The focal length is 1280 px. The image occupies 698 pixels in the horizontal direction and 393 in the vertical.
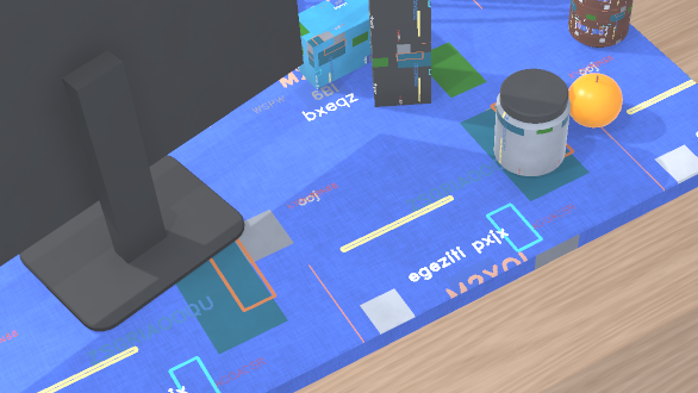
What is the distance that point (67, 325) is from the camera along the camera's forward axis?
1.39m

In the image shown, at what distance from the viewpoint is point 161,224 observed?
4.704 feet

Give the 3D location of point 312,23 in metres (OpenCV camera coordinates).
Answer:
(-0.045, -0.214, 1.585)

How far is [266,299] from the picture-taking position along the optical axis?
1.40 m

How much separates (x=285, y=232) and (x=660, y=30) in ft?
5.47

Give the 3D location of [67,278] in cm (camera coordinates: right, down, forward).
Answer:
(-31.3, 9.1, 142.2)

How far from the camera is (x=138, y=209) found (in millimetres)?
1391

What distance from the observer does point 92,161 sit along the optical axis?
131.6cm

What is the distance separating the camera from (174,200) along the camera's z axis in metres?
1.49

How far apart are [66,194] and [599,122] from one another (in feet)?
2.04

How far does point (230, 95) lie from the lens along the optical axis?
4.722 ft

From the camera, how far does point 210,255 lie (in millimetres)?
1436
